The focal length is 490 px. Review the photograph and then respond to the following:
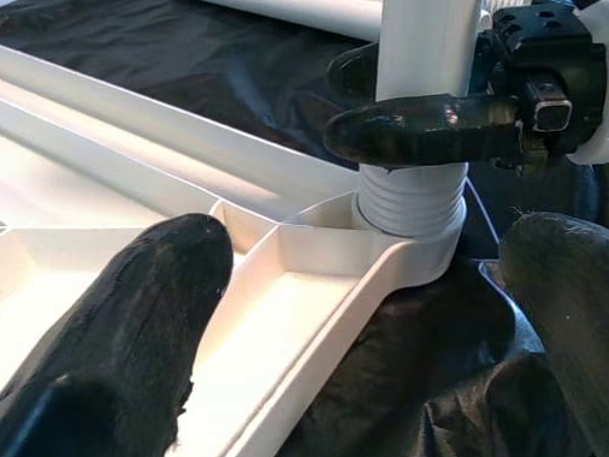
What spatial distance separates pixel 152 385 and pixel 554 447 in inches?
6.84

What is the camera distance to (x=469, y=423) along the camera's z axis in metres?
0.186

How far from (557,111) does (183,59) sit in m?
0.364

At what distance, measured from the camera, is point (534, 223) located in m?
0.091

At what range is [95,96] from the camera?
1.104ft

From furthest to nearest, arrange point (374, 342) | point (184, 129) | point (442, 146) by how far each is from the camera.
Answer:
point (184, 129)
point (374, 342)
point (442, 146)

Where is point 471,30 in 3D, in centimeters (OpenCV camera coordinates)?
(5.9, -7.0, 16.8)

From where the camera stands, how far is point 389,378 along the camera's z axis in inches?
8.13

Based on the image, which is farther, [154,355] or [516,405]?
[516,405]

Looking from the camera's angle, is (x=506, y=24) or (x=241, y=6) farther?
(x=241, y=6)

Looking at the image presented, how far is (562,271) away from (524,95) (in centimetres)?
11.0

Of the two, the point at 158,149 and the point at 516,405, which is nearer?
the point at 516,405

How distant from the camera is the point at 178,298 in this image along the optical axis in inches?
3.12

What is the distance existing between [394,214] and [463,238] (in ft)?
0.187

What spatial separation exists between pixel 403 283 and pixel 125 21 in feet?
1.513

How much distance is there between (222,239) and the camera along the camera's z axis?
0.097 metres

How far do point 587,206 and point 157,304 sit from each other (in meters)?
0.267

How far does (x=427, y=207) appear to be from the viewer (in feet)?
0.698

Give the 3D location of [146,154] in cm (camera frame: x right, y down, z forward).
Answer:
(-9.8, -4.6, 30.8)

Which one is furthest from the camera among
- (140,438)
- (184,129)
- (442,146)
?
(184,129)

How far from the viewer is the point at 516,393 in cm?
19.2

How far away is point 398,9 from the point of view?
0.166 metres

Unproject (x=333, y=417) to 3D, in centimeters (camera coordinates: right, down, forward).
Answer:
(1.2, 7.6, 19.9)
